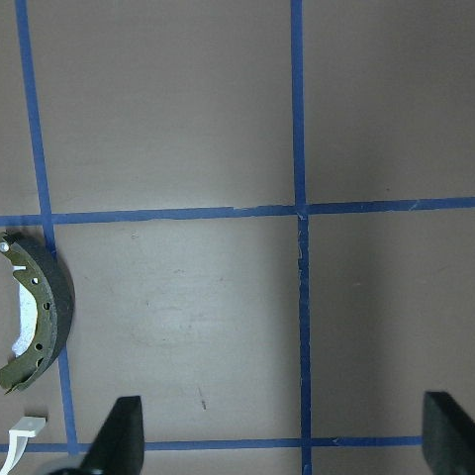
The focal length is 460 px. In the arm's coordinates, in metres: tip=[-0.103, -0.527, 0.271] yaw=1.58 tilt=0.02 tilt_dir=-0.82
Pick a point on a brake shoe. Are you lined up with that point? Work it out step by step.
Brake shoe: pixel (34, 313)
Going straight down, the gripper lands at: (264, 262)
Gap right in the picture ≈ -0.219 m
Gap up in the picture ≈ -0.042 m
Picture right, in the arm's axes = (cos(yaw), sin(yaw)) = (cos(1.58), sin(1.58)) = (-0.009, 1.000)
Picture up, in the arm's axes = (-sin(yaw), cos(yaw)) = (-1.000, -0.009)
Move = gap right × picture right + gap up × picture up = -0.219 × (-0.009, 1.000) + (-0.042) × (-1.000, -0.009) = (0.044, -0.219) m
Goal = tip + move = (-0.103, -0.527) + (0.044, -0.219) = (-0.059, -0.746) m
Distance to move = √(0.044² + (-0.219)²) = 0.223 m
Lined up (within 0.02 m)? 0.223 ≥ 0.02, so no
